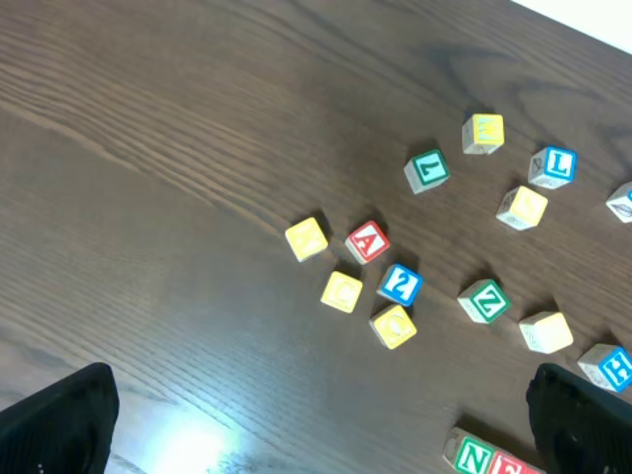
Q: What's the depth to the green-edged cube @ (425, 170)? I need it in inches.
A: 16.0 in
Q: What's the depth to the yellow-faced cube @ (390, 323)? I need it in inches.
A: 15.2 in
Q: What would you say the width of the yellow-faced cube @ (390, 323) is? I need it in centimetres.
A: 3.2 cm
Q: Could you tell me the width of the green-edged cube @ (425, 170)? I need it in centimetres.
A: 3.8 cm
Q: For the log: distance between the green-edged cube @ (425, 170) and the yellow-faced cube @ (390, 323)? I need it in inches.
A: 5.8 in
